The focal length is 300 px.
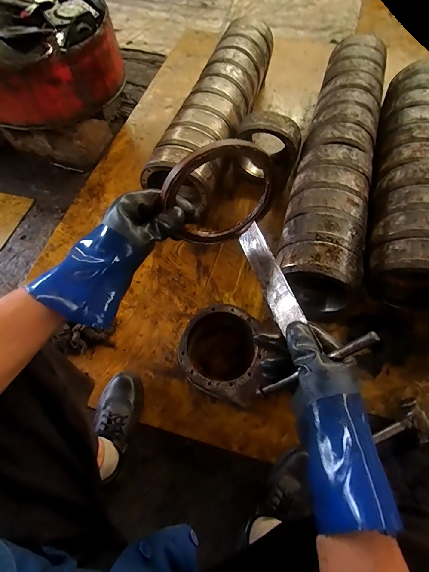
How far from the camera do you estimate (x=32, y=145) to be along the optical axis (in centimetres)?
115.2

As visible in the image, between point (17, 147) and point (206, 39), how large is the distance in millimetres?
1141

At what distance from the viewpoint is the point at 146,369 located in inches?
32.35

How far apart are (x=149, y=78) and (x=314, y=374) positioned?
1647 mm

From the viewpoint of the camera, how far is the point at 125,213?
355mm

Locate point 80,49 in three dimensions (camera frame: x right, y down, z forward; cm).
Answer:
(-39.1, -69.0, 86.2)

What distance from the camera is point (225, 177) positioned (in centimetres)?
114.0

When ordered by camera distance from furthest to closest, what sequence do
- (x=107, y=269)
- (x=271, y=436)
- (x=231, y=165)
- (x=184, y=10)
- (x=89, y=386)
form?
(x=184, y=10), (x=231, y=165), (x=271, y=436), (x=89, y=386), (x=107, y=269)

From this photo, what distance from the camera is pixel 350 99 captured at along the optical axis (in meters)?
0.954

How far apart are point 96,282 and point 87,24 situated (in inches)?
40.70

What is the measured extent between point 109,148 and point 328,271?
1.006 metres

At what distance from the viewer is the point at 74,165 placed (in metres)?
1.148

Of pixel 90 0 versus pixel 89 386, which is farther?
pixel 90 0

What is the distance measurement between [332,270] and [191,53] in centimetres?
144.2

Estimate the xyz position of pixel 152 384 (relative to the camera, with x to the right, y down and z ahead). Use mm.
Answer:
(-168, 268, 805)

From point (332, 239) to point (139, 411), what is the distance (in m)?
0.650

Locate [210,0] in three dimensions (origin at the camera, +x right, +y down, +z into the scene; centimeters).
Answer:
(-2.5, -172.6, 178.4)

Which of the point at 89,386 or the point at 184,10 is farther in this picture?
the point at 184,10

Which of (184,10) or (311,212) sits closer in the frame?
(311,212)

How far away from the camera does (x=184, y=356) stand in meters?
0.748

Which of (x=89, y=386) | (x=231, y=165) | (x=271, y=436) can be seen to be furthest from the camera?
(x=231, y=165)

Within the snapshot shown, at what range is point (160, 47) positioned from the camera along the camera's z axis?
1.559 m

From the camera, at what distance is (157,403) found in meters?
0.784
